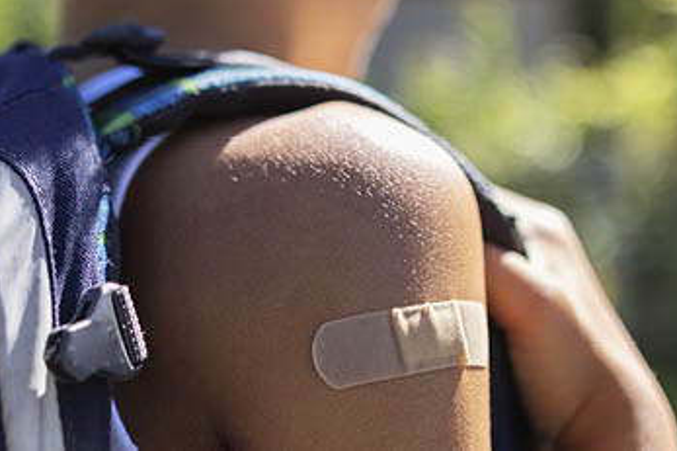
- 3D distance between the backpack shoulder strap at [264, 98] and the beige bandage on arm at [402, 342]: 4 inches.
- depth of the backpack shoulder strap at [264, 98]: 23 inches.
